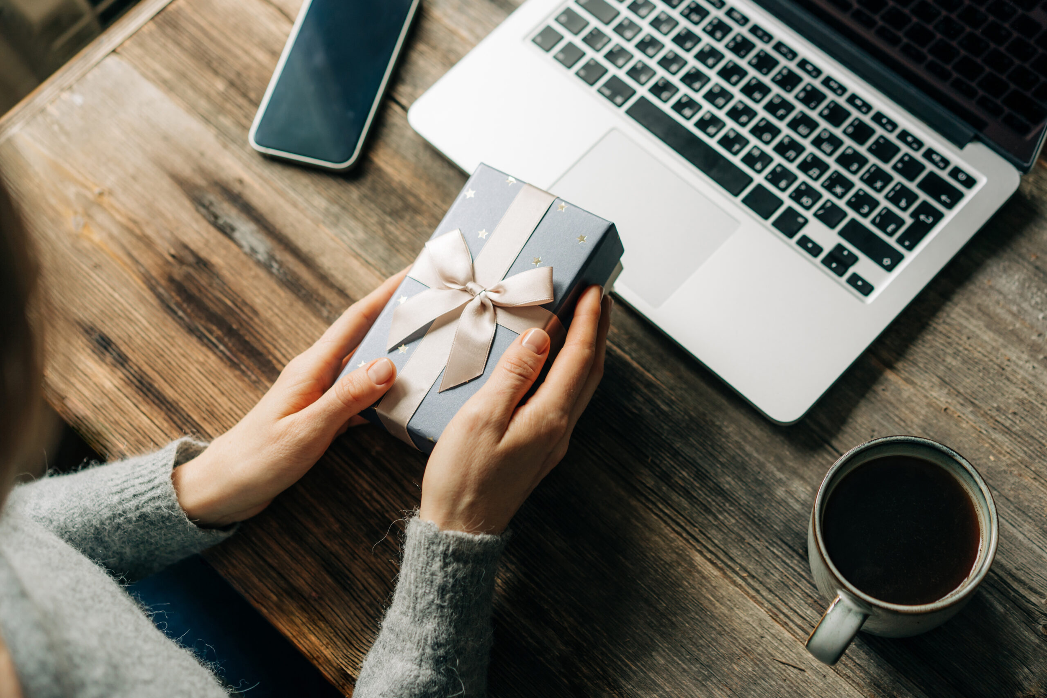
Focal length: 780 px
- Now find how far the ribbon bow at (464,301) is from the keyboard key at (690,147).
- roughly 8 in
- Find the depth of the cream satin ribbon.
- roughly 16 in
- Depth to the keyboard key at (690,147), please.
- roughly 20 in
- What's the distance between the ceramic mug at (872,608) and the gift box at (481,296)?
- roughly 9 in
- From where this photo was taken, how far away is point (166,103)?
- roughly 22 in
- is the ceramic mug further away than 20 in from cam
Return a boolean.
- false
